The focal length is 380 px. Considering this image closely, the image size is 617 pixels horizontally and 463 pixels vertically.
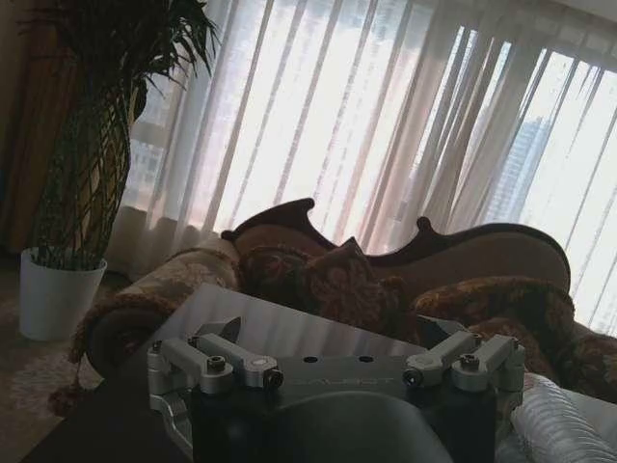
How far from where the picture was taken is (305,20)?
2.25 metres

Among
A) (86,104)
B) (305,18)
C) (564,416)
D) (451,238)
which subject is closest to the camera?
(564,416)

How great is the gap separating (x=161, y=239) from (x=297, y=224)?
1.13 metres

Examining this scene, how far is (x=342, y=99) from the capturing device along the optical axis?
7.636 ft

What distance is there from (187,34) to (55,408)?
1574 mm

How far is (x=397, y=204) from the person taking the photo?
245.4 cm

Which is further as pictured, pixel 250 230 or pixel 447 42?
pixel 447 42

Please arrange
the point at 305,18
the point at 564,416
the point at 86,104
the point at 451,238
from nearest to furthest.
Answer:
the point at 564,416, the point at 86,104, the point at 451,238, the point at 305,18

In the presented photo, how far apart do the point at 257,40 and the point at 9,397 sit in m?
2.09

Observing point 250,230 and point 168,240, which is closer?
point 250,230

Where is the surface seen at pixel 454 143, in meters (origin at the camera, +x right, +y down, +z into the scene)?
(0.899, -0.585, 2.378)

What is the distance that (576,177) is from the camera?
2.45 metres

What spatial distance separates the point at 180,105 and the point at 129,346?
1.81 m

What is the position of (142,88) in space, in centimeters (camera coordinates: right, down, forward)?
(-77.2, -67.8, 172.4)

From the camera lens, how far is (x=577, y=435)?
0.33m

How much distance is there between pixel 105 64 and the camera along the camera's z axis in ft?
5.01

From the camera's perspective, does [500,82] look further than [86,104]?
Yes

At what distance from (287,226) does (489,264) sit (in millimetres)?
972

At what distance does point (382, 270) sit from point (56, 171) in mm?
1498

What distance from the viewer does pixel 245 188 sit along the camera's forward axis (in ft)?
7.85

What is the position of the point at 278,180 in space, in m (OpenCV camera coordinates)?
(-0.207, -0.350, 2.394)

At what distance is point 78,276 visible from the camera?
1.60 m

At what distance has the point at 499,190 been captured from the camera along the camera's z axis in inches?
96.89
